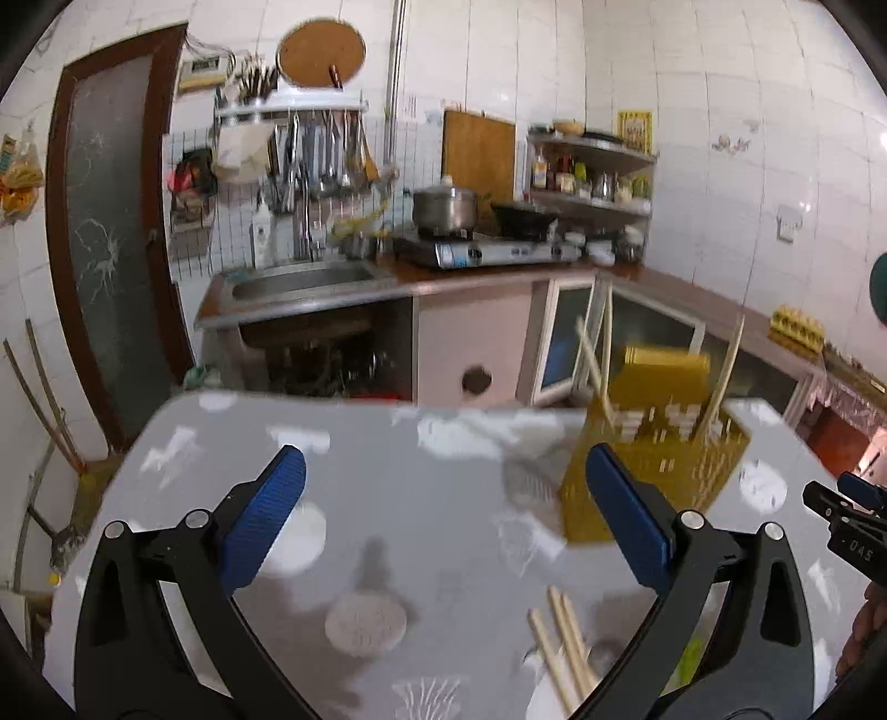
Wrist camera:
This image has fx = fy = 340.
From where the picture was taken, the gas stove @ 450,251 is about 1063 millimetres away.
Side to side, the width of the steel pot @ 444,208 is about 234 millimetres.
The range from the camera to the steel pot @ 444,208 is 1131 millimetres.
